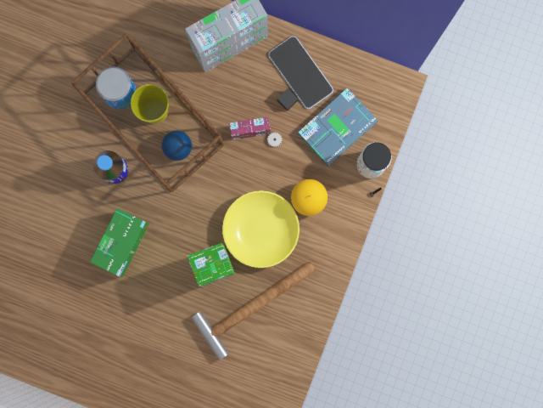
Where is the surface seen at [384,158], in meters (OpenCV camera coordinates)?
(0.236, -0.094, 2.260)

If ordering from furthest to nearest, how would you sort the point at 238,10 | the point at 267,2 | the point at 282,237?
1. the point at 267,2
2. the point at 282,237
3. the point at 238,10

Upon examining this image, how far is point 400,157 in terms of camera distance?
121.84 inches

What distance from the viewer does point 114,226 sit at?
2.321 metres

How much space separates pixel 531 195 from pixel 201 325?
1189 mm

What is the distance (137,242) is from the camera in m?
2.344

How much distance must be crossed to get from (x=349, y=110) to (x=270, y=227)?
0.309m

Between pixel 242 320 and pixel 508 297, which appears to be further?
pixel 508 297

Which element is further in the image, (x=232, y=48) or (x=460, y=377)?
(x=460, y=377)

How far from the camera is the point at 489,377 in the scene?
3045 millimetres

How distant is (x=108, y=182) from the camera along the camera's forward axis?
2.378m

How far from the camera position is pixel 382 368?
304.7 centimetres

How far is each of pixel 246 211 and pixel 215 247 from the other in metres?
0.170

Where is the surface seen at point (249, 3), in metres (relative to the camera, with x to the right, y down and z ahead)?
(-0.045, -0.411, 2.236)

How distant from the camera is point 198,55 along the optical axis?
2.283 m

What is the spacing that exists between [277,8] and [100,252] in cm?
100.9

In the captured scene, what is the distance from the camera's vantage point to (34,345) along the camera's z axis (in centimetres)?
237.4
